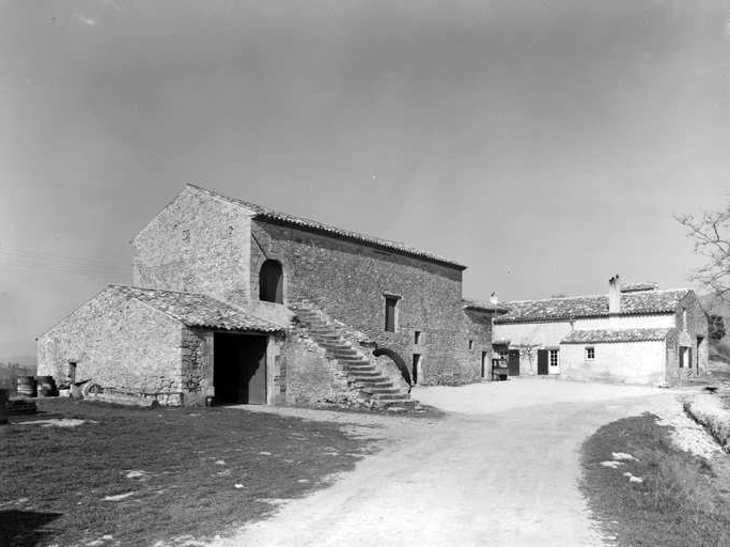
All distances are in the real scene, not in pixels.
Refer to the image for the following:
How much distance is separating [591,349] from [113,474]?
32.9 metres

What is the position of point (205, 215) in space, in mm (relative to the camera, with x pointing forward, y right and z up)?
(22321, -6121, 2236)

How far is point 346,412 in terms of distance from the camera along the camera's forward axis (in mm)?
17263

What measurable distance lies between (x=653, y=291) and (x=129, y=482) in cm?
3898

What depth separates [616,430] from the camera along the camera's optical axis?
46.9 feet

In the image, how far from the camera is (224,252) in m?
21.5

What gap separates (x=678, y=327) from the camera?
114 ft

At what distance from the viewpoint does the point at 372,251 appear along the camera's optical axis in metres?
26.6

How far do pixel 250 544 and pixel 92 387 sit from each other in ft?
49.6

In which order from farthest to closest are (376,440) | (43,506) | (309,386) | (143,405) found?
(309,386), (143,405), (376,440), (43,506)

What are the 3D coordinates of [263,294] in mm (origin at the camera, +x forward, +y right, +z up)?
(21392, -3739, -769)

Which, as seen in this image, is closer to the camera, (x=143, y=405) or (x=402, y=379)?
(x=143, y=405)

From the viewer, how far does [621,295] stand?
1517 inches

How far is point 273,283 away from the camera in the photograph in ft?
71.5

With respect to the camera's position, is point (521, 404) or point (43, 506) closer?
point (43, 506)

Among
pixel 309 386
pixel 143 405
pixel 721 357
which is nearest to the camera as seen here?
pixel 143 405

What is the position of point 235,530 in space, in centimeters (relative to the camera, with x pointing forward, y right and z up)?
(610, -136, -270)

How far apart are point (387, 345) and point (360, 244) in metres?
5.06

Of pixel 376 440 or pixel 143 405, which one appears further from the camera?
pixel 143 405

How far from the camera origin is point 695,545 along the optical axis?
234 inches

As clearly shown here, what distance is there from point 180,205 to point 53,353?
23.8 ft

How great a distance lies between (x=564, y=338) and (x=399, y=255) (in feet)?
51.6

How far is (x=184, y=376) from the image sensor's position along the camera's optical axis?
655 inches
